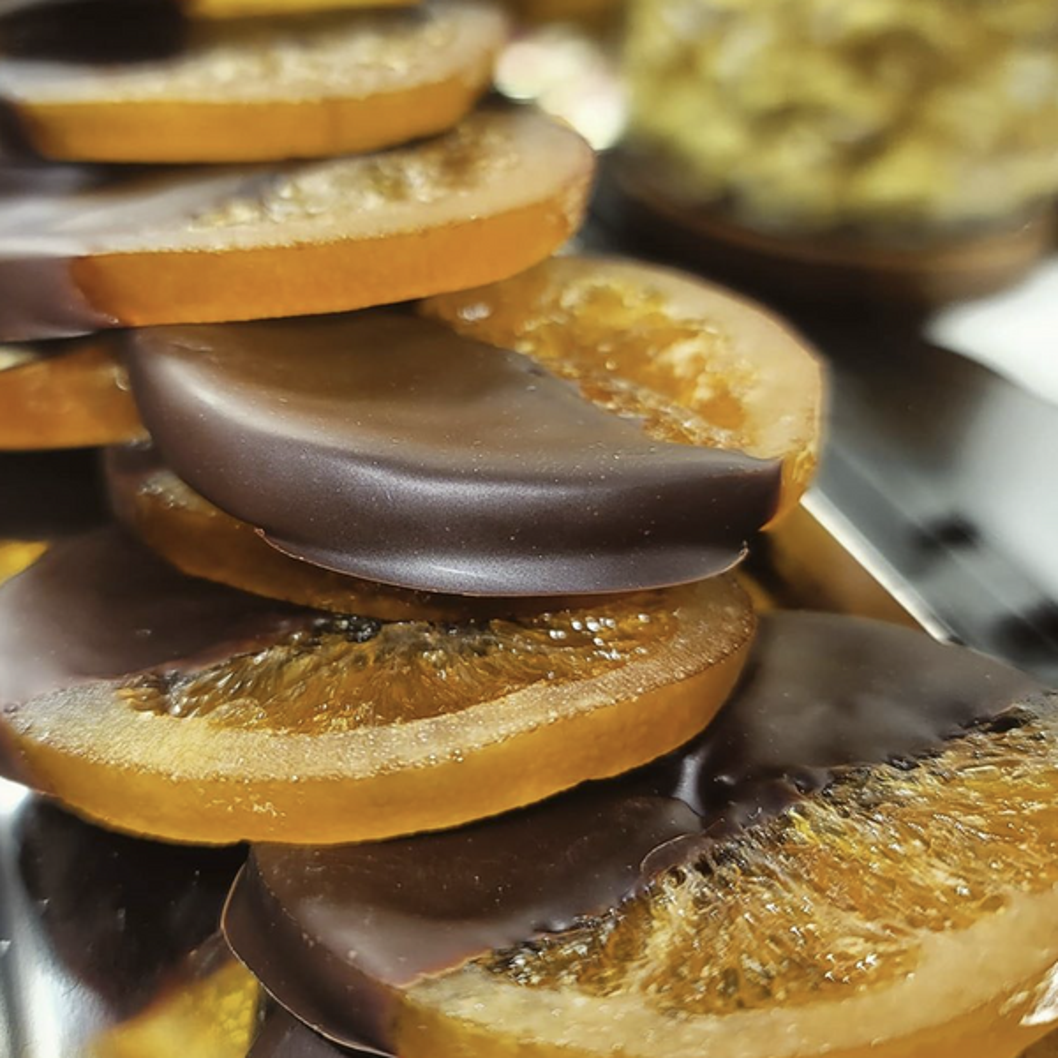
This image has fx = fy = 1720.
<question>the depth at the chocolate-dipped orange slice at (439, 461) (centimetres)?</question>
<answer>13.7 centimetres</answer>
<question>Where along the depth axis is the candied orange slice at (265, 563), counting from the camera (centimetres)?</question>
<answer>15.2 centimetres</answer>
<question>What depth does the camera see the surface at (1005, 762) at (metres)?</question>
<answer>0.143 metres</answer>
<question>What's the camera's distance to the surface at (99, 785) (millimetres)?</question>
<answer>138 millimetres</answer>
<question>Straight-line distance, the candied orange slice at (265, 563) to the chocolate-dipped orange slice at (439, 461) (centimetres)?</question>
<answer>2.4 centimetres</answer>
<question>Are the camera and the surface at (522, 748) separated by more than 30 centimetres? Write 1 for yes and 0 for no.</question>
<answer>0</answer>
